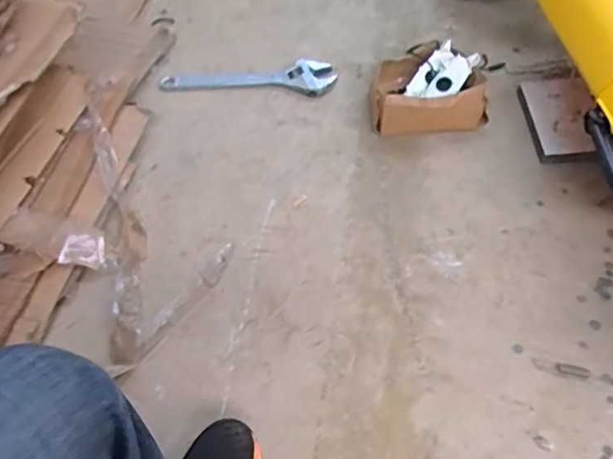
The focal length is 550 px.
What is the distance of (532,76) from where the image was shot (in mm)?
1056

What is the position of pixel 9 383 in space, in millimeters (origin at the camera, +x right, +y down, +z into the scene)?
(-158, 82, 293)

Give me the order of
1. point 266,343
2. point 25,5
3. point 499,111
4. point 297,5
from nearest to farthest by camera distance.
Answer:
point 266,343
point 25,5
point 499,111
point 297,5

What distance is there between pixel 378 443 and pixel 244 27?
86.5 cm

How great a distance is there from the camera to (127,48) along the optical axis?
1191 millimetres

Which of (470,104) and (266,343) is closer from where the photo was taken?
(266,343)

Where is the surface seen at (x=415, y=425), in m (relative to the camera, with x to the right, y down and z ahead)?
(0.145, 0.260, 0.724)

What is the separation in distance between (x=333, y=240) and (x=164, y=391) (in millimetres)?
343

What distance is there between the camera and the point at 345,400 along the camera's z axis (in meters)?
0.750

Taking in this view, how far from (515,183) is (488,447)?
44.4cm

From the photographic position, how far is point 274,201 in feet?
3.077

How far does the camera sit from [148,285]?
85.2cm

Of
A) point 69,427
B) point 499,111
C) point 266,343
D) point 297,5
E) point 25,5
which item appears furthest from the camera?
point 297,5

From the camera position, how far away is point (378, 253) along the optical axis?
2.863ft

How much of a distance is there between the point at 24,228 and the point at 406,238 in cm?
61.2

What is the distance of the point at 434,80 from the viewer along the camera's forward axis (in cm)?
100.1

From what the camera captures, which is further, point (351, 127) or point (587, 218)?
point (351, 127)

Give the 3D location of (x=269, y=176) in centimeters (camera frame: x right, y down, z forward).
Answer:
(-6.6, -9.5, 97.9)

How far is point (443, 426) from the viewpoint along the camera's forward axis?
0.722 meters

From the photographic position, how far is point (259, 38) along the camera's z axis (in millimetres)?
1142

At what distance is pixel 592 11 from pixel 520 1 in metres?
0.440

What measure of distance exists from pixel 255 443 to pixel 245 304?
8.18 inches

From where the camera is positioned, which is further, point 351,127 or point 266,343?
point 351,127
